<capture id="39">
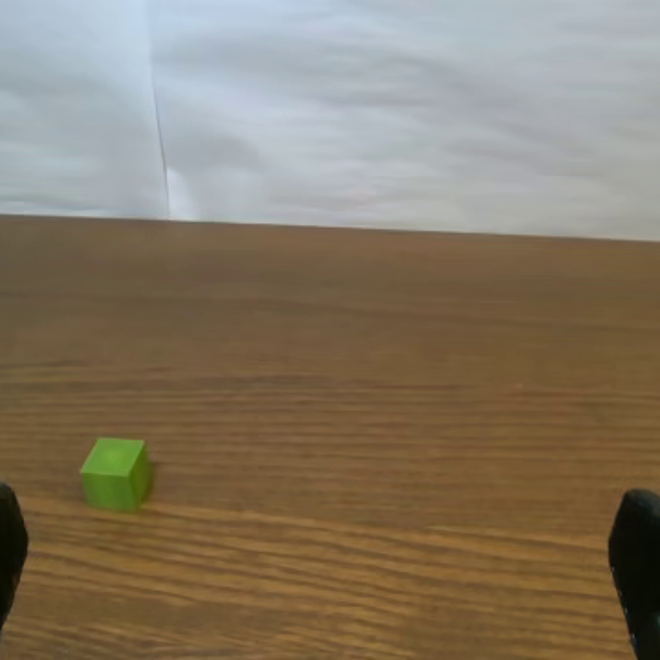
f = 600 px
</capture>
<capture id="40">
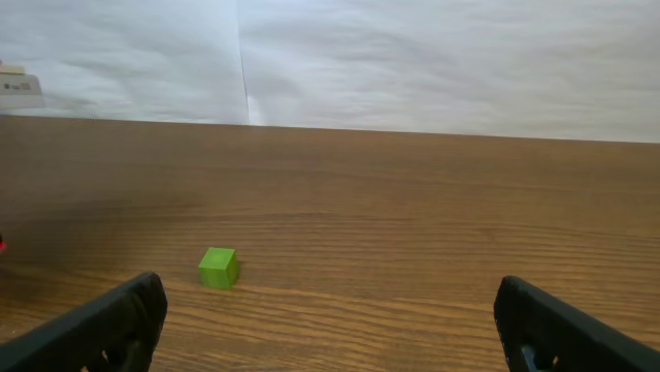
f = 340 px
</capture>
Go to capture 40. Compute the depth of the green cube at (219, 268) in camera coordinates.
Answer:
12.0 inches
